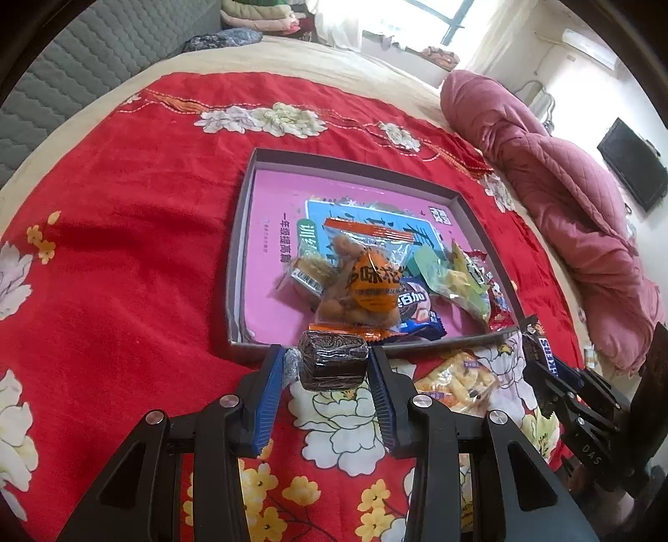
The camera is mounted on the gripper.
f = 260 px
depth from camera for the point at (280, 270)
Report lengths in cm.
20.9 centimeters, roughly.
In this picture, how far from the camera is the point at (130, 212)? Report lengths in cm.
Its depth is about 16.8 centimeters.
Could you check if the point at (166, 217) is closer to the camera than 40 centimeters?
yes
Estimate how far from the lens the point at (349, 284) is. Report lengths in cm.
It's roughly 16.4 centimeters from the lens.
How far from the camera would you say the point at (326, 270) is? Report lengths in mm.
Looks like 193 millimeters.
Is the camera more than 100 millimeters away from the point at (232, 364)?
yes
